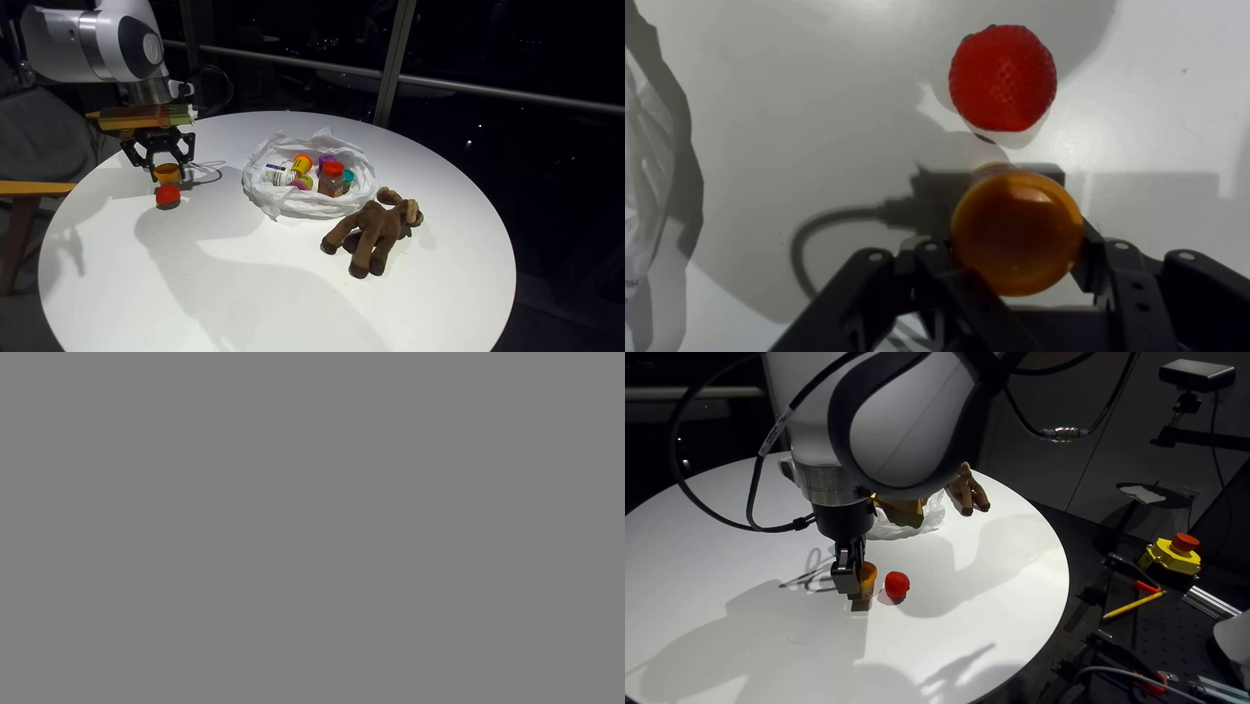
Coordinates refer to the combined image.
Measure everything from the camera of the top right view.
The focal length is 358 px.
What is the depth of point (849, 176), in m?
0.192
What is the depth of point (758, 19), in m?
0.172
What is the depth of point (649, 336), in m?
0.211
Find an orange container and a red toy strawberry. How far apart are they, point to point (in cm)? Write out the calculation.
Orange container: at (1015, 229), depth ~ 14.5 cm
Red toy strawberry: at (1003, 78), depth ~ 13.3 cm
Gap across the image ~ 5.8 cm
Depth gap = 14.5 - 13.3 = 1.2 cm
Distance = sqrt(gap across the image**2 + depth gap**2) = sqrt(5.8**2 + 1.2**2) = 5.9 cm
